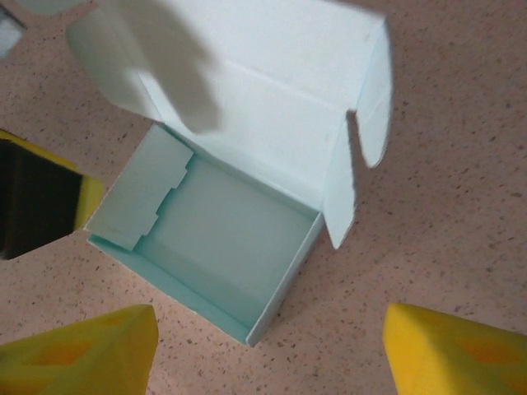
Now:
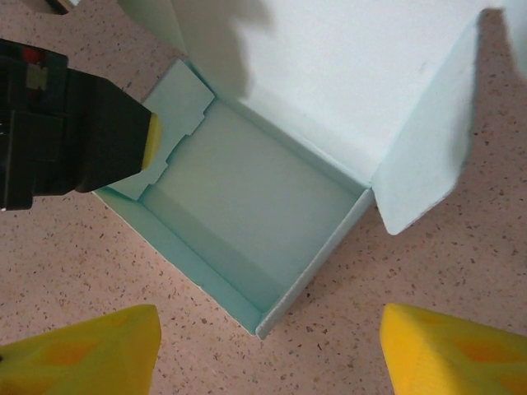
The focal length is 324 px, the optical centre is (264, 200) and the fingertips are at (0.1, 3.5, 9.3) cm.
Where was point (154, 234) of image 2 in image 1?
[146, 270]
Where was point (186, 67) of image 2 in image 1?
[164, 130]
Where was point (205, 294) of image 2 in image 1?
[192, 314]
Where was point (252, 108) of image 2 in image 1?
[224, 160]
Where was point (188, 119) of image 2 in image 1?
[172, 174]
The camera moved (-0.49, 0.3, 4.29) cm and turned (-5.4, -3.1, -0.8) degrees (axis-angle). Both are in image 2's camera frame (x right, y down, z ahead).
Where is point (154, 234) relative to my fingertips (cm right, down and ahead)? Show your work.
Same point in image 1: (146, 270)
Lens distortion: small
With the camera's turn undone = (146, 270) rotated by (5.4, 3.1, 0.8) degrees = (166, 236)
Parallax in x = 166 - 154 = 12 px
Pixels from centre = 166 - 264 = -98 px
Depth = (focal length * move right - pixels from centre * move ahead) / parallax = (324 * (-0.49) - (-98) * 4.29) / 12 = (-158.76 - (-420.42)) / 12 = 261.66 / 12 = 21.8 cm
Right of the camera = (x - centre x) * depth / focal length = (154 - 264) * 21.8 / 324 = -7.4 cm
Down from the camera = (y - centre y) * depth / focal length = (234 - 200) * 21.8 / 324 = 2.3 cm
From the fingertips = (right, down, depth) - fingertips = (-7.4, 2.3, 21.8) - (0.1, 3.5, 9.3) = (-7.5, -1.2, 12.5) cm
Between the fingers? no
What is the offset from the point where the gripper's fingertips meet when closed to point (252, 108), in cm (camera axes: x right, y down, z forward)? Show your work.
Same point in image 1: (224, 160)
Lens distortion: too large to triangulate
Depth: about 21.0 cm
Right of the camera = (x - centre x) * depth / focal length = (252 - 264) * 21.0 / 324 = -0.8 cm
Down from the camera = (y - centre y) * depth / focal length = (108 - 200) * 21.0 / 324 = -6.0 cm
From the fingertips = (right, down, depth) - fingertips = (-0.8, -6.0, 21.0) - (0.1, 3.5, 9.3) = (-0.9, -9.5, 11.7) cm
Between the fingers? no
